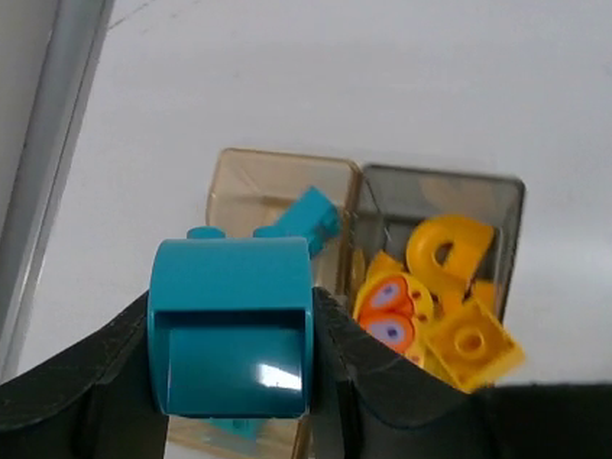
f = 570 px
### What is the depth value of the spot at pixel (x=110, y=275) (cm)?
38.8 centimetres

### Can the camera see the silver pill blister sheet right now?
no

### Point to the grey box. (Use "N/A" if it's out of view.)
(x=452, y=190)

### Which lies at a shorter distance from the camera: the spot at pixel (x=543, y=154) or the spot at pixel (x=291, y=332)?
the spot at pixel (x=291, y=332)

